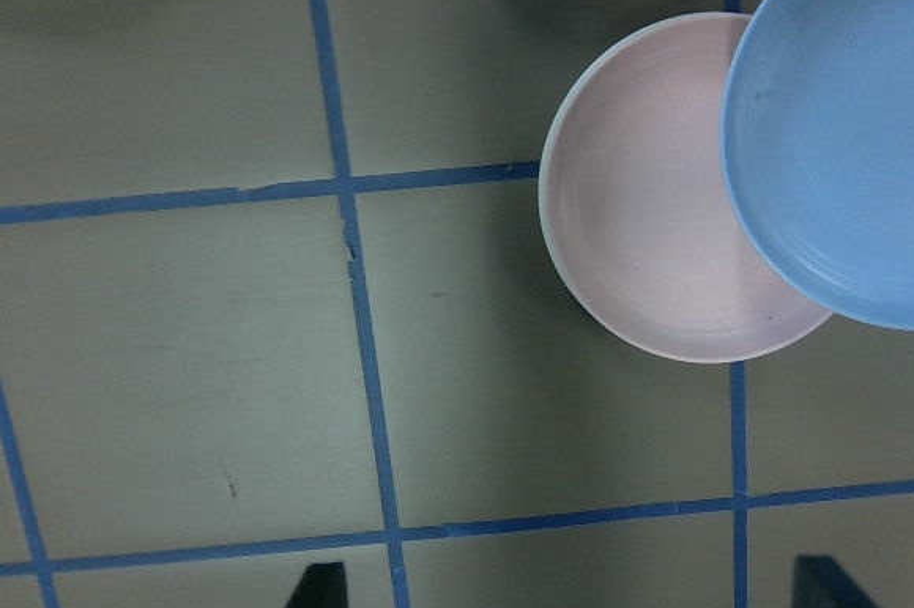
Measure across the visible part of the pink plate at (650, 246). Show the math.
Actual size ≈ 19.9 cm
Opposite edges: (622, 42), (711, 361)
Size in pixels = √((711 − 622)² + (361 − 42)²) = 331 px
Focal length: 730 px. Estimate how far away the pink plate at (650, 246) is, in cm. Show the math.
Distance = focal length × actual size / size in pixels = 730 × 19.9 / 331 = 43.9 cm
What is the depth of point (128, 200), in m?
0.443
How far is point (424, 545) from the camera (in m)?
0.507
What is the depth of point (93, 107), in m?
0.430
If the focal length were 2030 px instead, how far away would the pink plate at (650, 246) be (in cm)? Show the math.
Distance = focal length × actual size / size in pixels = 2030 × 19.9 / 331 = 122.0 cm
